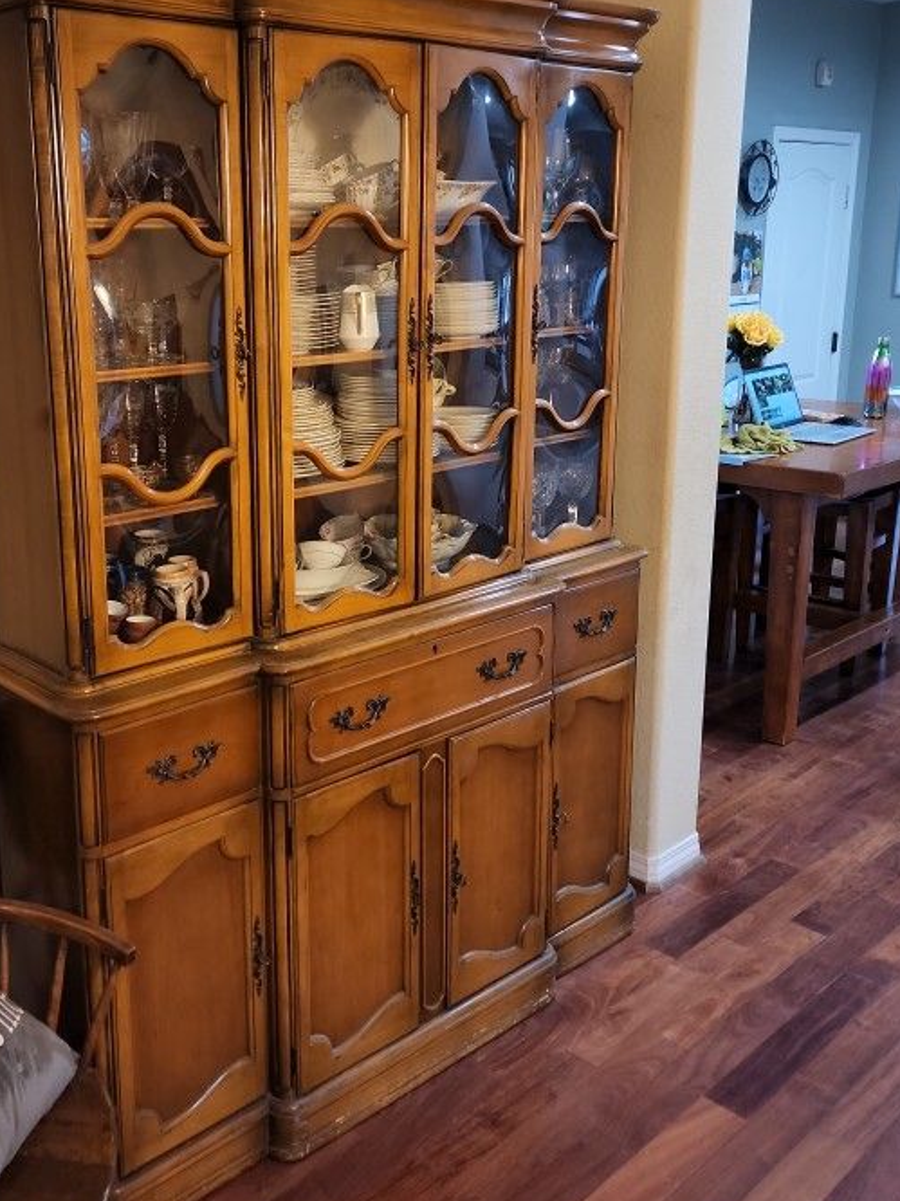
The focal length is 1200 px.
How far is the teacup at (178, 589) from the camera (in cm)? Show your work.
Edge pixels: (181, 555), (181, 622)
Physical size: about 10.8 cm
Apparent size = 622 - 555 = 67 px
Distance = focal length * physical size / apparent size = 1200 * 10.8 / 67 = 193.4 cm
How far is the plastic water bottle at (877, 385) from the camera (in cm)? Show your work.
Edge pixels: (884, 339), (872, 421)
Physical size: about 31.7 cm
Apparent size = sqrt((884 - 872)^2 + (421 - 339)^2) = 83 px
Distance = focal length * physical size / apparent size = 1200 * 31.7 / 83 = 458.3 cm
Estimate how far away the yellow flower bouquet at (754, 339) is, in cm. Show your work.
Edge pixels: (754, 310), (754, 368)
Physical size: about 20.3 cm
Apparent size = 368 - 310 = 58 px
Distance = focal length * physical size / apparent size = 1200 * 20.3 / 58 = 420.0 cm
